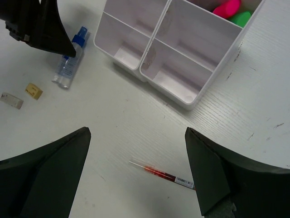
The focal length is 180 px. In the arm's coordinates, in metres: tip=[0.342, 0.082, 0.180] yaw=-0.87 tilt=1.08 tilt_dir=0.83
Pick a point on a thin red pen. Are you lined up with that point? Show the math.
Thin red pen: at (163, 172)
Going straight down, the gripper lands at: (164, 137)
Error right in the picture: about -0.002 m
Error up in the picture: about -0.058 m
Picture right, in the arm's axes = (cos(yaw), sin(yaw)) = (cos(-0.87), sin(-0.87)) = (0.645, -0.764)
Picture up, in the arm's axes = (-sin(yaw), cos(yaw)) = (0.764, 0.645)
Move = error right * picture right + error up * picture up = -0.002 * (0.645, -0.764) + (-0.058) * (0.764, 0.645) = (-0.046, -0.036) m
New position = tip + move = (0.342, 0.082) + (-0.046, -0.036) = (0.296, 0.046) m
Distance to move = sqrt((-0.046)^2 + (-0.036)^2) = 0.058 m
Lined up (within 0.02 m)? 0.058 >= 0.02, so no
